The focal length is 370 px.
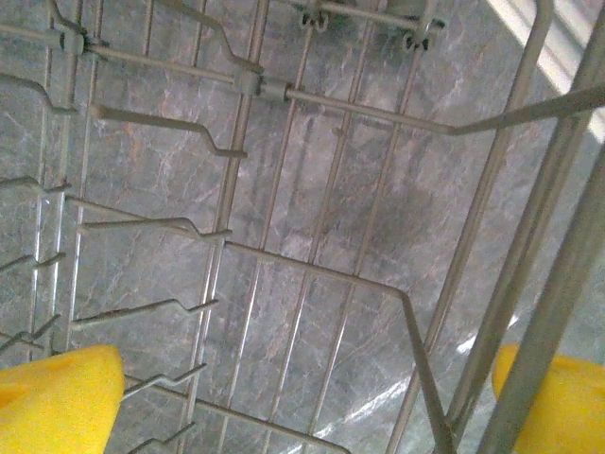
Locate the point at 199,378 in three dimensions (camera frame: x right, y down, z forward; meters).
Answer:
(-0.079, 0.115, 0.272)

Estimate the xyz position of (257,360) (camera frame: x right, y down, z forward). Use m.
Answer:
(-0.035, 0.097, 0.262)

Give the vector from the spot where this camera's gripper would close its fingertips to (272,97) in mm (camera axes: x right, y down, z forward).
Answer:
(-18, -101, 98)

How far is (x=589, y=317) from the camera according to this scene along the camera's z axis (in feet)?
0.72

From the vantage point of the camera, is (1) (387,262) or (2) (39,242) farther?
(2) (39,242)

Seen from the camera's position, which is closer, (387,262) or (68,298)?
(387,262)

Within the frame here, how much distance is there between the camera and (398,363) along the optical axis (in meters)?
0.24

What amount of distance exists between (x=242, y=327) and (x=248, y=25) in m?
0.20

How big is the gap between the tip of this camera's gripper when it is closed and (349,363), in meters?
0.17

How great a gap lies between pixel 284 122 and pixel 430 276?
0.434 ft

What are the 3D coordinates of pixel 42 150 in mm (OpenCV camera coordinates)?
(-182, -50, 251)

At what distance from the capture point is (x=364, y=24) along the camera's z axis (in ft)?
0.69

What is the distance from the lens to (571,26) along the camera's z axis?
0.661 feet

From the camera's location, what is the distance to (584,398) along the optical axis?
0.07m

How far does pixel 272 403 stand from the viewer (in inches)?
10.40

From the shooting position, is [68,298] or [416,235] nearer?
[416,235]

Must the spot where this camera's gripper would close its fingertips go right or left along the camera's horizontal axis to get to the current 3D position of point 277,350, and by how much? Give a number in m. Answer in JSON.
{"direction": "left", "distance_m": 0.021}

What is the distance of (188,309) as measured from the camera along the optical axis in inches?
9.53

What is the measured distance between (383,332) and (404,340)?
1.4 centimetres

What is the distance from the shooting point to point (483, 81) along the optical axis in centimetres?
20.5

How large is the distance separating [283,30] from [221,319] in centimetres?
19.2

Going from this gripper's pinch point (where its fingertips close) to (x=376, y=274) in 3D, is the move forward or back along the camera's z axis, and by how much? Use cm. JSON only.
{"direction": "forward", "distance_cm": 14.2}

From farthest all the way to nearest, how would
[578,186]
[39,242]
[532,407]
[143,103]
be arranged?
[39,242]
[143,103]
[578,186]
[532,407]

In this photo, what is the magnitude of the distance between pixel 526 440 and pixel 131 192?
0.25 meters

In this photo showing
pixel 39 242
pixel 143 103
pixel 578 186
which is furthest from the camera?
pixel 39 242

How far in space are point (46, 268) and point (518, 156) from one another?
1.091 feet

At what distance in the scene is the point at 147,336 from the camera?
27.3 cm
